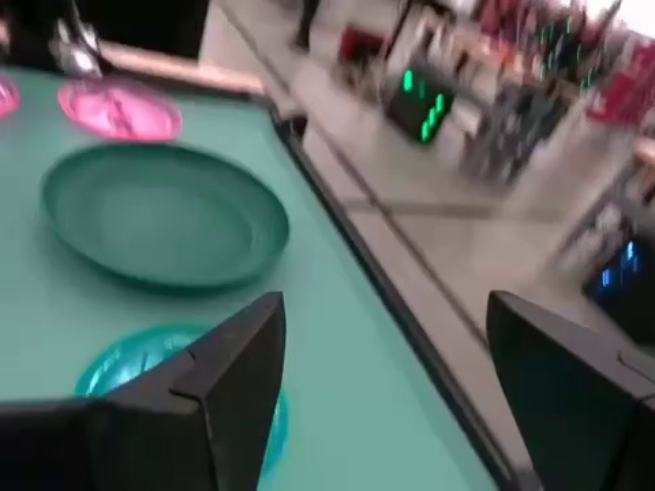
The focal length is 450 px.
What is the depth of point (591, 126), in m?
4.799
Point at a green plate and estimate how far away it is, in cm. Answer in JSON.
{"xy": [164, 210], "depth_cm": 50.8}
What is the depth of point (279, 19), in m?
5.198
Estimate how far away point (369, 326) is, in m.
0.501
